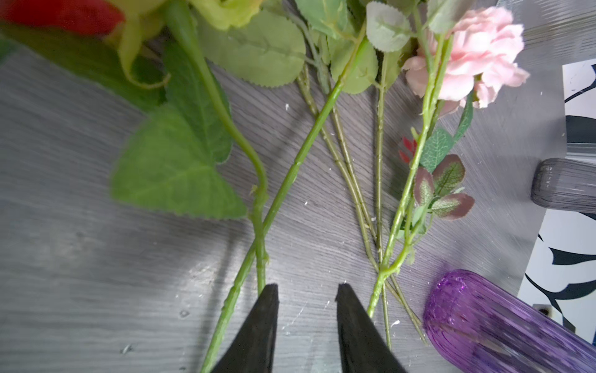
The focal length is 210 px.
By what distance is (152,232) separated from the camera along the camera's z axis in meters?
0.096

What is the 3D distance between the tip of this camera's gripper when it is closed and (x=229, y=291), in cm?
4.8

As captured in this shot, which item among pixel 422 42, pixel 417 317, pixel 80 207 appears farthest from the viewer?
pixel 417 317

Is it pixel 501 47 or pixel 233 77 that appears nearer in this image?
pixel 233 77

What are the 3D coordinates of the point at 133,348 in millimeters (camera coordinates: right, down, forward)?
(-82, 76, 99)

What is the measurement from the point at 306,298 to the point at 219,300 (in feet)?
0.209

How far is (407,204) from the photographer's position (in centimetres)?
15.6

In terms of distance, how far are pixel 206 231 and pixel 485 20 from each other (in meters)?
0.198

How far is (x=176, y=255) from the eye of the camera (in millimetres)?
103

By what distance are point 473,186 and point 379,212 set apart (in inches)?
7.93

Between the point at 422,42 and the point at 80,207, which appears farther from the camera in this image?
the point at 422,42

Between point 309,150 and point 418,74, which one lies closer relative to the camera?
point 309,150

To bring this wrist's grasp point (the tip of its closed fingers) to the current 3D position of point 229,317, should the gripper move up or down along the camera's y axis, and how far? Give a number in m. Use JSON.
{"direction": "down", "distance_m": 0.022}

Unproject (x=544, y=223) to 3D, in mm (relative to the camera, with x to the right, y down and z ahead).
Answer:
(726, 127, 628)

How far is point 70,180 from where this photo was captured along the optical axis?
0.079 meters

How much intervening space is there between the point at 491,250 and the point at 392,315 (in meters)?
0.286

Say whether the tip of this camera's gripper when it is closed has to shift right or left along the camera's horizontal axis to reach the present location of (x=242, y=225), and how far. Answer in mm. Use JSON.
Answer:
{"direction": "left", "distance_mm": 35}

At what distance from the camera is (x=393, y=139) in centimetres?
17.7

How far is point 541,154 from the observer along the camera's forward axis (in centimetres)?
45.8

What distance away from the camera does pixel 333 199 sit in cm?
15.2

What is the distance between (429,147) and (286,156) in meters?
0.101

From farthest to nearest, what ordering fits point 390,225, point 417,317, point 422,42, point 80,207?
point 417,317
point 390,225
point 422,42
point 80,207

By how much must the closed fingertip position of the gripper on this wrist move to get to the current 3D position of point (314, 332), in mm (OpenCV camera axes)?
(8, 63, 69)

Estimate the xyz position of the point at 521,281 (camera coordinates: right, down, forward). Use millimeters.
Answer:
(585, 263, 562)

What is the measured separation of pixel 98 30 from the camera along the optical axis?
67 millimetres

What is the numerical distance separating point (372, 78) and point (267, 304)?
13.7 centimetres

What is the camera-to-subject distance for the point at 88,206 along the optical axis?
8.3 centimetres
